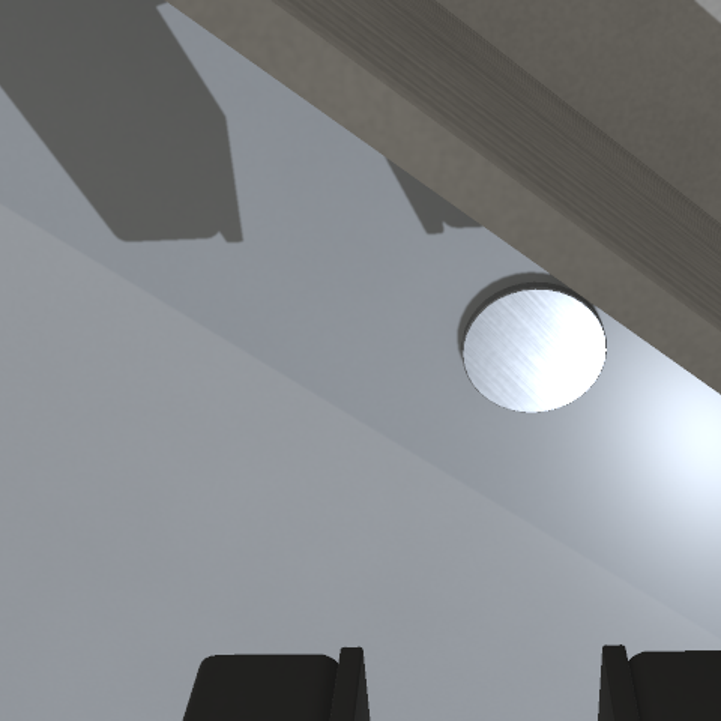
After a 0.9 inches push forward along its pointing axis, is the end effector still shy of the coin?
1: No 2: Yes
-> 2
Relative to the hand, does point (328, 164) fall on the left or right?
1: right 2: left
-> 2
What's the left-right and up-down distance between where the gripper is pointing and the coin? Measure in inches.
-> 0.3 inches to the right, 0.6 inches up
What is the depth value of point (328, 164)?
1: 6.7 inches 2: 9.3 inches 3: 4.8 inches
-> 3
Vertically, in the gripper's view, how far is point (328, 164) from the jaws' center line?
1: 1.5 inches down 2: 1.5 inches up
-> 2
